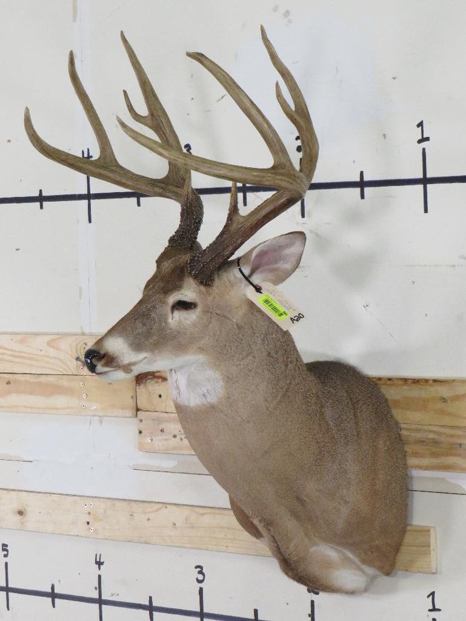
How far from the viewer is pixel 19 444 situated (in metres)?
2.77

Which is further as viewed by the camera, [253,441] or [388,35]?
[388,35]

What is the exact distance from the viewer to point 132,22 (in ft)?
8.11

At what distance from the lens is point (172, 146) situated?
203cm

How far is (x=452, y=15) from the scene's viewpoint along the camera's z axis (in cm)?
206

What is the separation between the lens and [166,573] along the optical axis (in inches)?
101

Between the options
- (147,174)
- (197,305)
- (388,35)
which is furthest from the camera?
(147,174)

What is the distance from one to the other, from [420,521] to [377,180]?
114cm

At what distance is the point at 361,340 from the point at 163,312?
82 cm

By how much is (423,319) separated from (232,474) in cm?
84

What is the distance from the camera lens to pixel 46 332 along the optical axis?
270cm

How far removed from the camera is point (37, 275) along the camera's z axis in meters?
2.71

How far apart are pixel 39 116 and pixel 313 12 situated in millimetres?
1153

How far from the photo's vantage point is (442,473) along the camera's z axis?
2.16 m

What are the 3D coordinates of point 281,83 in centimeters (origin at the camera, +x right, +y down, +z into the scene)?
(17, -79, 229)

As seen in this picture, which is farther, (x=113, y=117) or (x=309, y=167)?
(x=113, y=117)

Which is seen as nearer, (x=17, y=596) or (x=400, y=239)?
(x=400, y=239)

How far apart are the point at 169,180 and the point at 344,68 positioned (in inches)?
28.2

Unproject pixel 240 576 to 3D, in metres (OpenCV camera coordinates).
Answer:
(0.03, 0.99, 2.46)

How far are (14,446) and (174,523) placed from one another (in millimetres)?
791

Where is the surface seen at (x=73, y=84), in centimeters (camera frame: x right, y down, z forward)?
(-47, -66, 194)

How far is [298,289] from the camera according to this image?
2332 mm

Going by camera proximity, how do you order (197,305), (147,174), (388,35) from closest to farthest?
(197,305) → (388,35) → (147,174)
